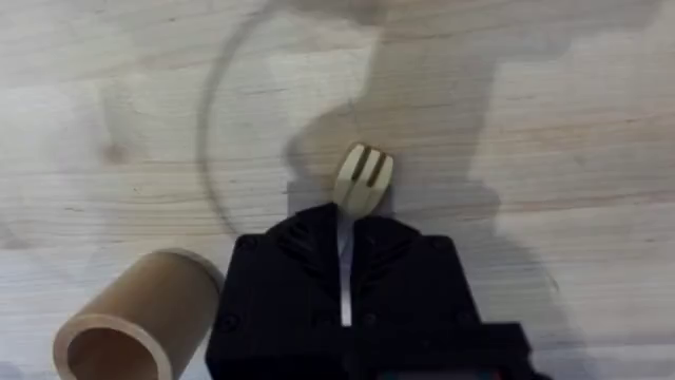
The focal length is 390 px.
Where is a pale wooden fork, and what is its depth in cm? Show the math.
Location: (364, 177)
Endpoints: (338, 170), (384, 193)
Apparent size = √((384 − 338)² + (193 − 170)²) = 51 px
Actual size ≈ 2.8 cm
Distance = focal length × actual size / apparent size = 390 × 2.8 / 51 = 21.4 cm
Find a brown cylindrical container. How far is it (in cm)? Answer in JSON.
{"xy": [137, 317], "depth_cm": 17.5}
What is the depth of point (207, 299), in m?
0.210
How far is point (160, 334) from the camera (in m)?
0.176
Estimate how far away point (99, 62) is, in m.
0.191
